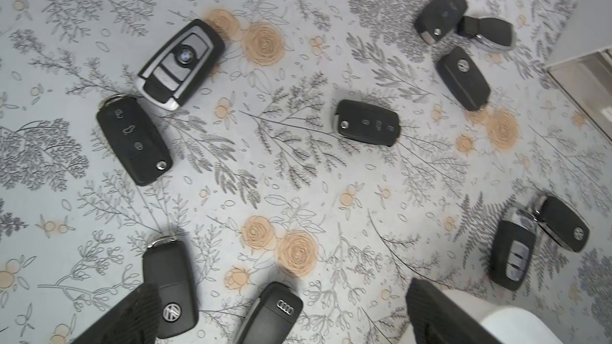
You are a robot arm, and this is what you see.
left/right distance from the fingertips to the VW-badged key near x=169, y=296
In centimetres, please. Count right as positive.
-8.3
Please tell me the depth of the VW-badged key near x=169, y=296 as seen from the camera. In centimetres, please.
19.4
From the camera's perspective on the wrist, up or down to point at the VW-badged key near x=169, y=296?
down
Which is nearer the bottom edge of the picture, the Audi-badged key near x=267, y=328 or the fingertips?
the Audi-badged key near x=267, y=328
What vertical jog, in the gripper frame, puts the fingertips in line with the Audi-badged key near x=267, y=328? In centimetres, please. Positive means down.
+12.4
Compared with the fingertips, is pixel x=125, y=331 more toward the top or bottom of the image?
bottom
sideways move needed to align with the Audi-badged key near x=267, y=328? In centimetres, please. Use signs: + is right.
-0.9
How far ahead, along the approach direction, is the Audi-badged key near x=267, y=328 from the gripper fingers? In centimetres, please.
5.9
